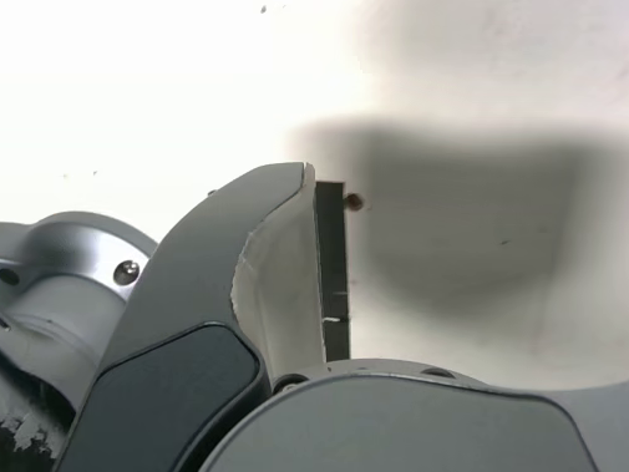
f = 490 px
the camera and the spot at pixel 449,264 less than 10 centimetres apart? no
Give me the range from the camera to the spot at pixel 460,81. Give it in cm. 17.7 centimetres
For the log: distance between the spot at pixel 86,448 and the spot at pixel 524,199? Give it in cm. 18.5 centimetres
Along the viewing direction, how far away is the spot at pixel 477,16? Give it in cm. 16.4 centimetres
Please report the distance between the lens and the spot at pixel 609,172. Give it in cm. 18.7 centimetres
